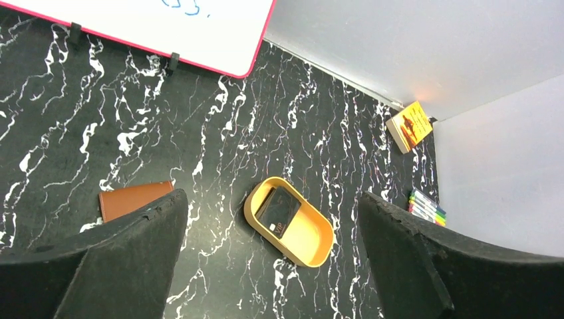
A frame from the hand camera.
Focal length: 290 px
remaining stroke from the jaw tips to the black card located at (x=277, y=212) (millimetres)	191
